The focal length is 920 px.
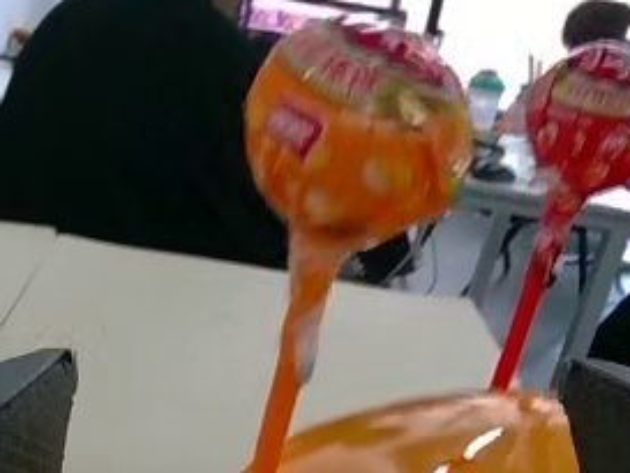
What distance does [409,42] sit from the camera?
0.143m

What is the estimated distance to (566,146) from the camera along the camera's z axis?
0.195m

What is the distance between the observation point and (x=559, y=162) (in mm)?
197

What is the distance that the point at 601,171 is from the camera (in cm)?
19.5
